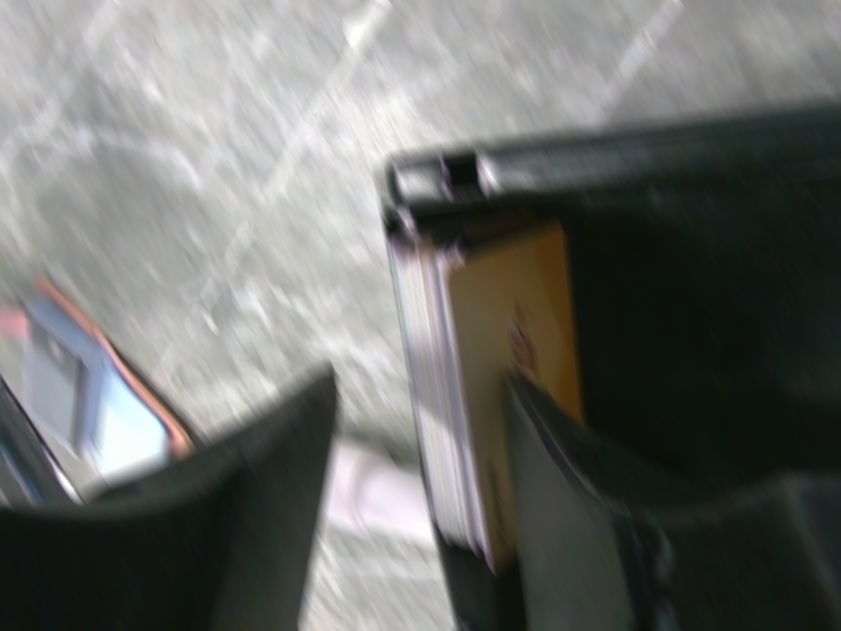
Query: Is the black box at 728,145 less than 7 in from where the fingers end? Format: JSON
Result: {"answer": true}
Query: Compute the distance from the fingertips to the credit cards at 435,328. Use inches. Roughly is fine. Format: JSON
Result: {"answer_in": 1}
